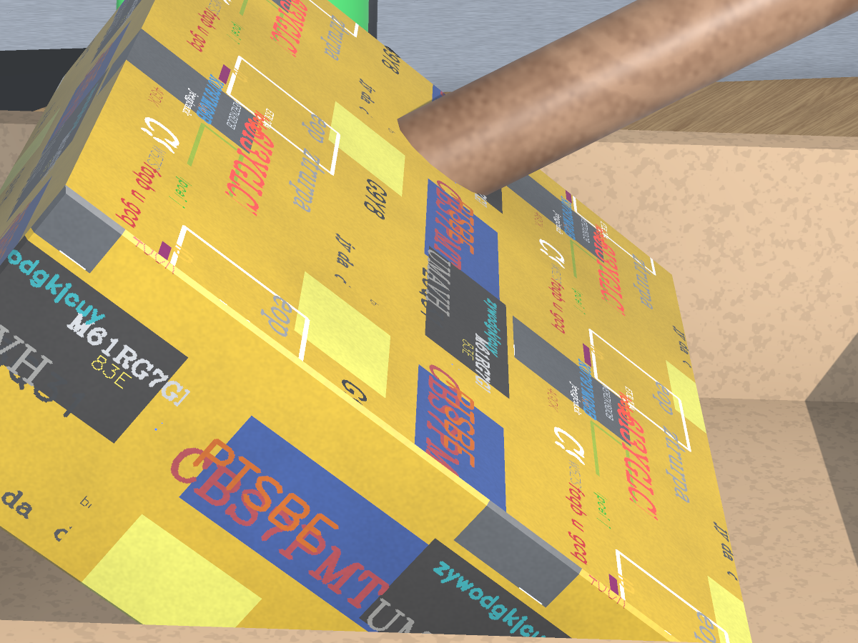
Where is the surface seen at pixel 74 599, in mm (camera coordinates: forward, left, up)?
(491, 79, -62)

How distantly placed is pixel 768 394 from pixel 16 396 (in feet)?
0.935

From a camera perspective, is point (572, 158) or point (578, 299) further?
point (572, 158)

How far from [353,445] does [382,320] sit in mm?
39

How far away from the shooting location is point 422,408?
0.375 m

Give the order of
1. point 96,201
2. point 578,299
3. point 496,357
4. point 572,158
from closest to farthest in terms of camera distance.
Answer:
1. point 96,201
2. point 496,357
3. point 578,299
4. point 572,158

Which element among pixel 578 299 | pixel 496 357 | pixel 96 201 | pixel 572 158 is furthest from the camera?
pixel 572 158

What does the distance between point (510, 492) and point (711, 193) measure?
0.215 m

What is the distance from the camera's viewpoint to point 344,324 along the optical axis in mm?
379

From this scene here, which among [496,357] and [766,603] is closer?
[496,357]

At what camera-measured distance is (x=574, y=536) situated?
0.378 metres

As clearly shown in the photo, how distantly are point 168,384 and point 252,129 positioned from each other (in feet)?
0.268

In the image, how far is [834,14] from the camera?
0.495 meters

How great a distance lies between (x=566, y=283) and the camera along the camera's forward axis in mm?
487

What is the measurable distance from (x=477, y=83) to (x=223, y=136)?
0.325ft

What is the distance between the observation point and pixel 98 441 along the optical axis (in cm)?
36.0

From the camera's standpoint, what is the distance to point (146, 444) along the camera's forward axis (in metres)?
0.360

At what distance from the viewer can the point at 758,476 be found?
1.815 ft

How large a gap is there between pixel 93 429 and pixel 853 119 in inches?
112.43

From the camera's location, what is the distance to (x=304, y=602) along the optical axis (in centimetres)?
37.2

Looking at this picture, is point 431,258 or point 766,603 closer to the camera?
point 431,258

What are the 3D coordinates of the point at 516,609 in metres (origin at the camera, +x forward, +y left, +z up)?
(0.372, -0.015, -0.049)

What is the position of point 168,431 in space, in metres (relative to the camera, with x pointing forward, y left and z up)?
(0.359, 0.043, -0.018)
